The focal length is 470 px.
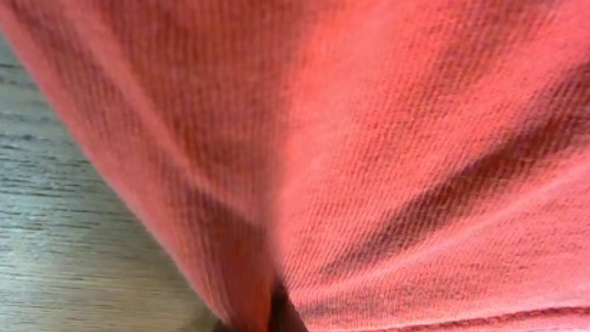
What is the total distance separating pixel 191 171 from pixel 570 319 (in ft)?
0.300

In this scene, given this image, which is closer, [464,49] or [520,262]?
[464,49]

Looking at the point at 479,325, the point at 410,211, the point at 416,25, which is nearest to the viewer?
the point at 416,25

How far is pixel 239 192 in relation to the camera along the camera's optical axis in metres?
0.069

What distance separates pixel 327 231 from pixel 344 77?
0.030m

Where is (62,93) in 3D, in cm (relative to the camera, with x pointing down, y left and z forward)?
(-0.9, 2.8, 5.4)

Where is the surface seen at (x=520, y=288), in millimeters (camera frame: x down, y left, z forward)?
(23, -43, 93)

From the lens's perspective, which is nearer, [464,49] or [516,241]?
[464,49]

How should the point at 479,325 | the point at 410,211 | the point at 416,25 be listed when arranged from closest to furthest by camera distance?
the point at 416,25
the point at 410,211
the point at 479,325

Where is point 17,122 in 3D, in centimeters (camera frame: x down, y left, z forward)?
(-0.6, 3.6, 5.8)

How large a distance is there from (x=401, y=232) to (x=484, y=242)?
0.017 m

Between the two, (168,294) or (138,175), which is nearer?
(138,175)

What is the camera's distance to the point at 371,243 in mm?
79

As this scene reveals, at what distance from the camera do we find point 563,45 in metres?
0.055

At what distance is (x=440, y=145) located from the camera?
0.064 m

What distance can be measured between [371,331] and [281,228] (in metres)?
0.043

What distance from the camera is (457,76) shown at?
0.056 m

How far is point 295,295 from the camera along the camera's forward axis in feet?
0.297

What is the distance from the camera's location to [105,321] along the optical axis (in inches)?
3.93

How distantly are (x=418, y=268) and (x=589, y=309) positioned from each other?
0.149ft

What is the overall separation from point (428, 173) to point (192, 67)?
0.037 meters

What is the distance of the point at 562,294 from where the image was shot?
0.097m

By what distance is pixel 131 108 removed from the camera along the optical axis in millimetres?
57
